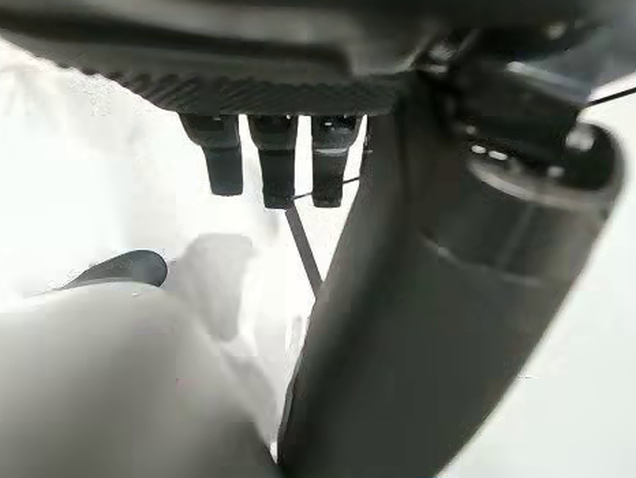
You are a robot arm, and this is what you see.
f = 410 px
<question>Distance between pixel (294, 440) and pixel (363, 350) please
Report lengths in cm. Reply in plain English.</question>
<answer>The distance from pixel (294, 440) to pixel (363, 350) is 4.4 cm.</answer>
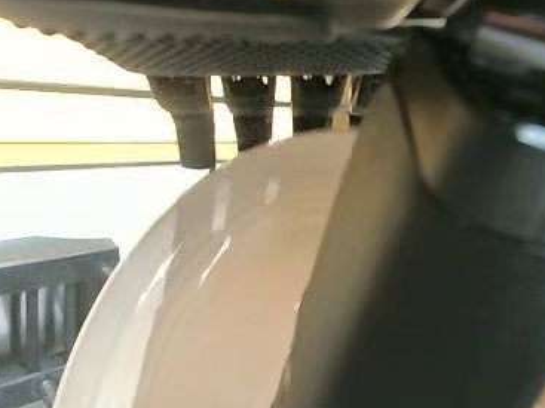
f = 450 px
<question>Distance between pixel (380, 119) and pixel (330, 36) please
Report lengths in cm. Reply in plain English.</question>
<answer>The distance from pixel (380, 119) to pixel (330, 36) is 1.3 cm.</answer>
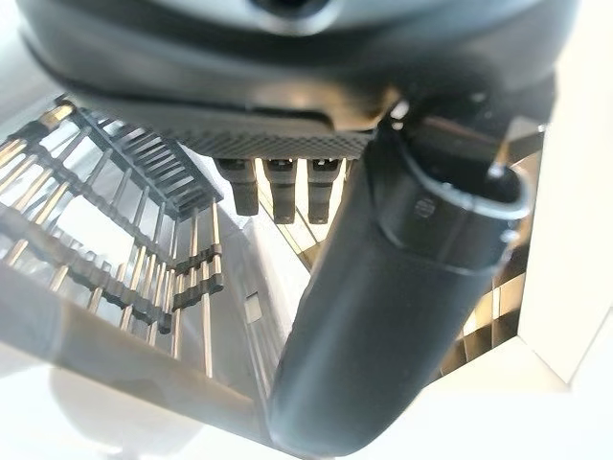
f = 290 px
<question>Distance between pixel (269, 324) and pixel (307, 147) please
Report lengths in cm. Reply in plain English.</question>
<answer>The distance from pixel (269, 324) to pixel (307, 147) is 33.7 cm.</answer>
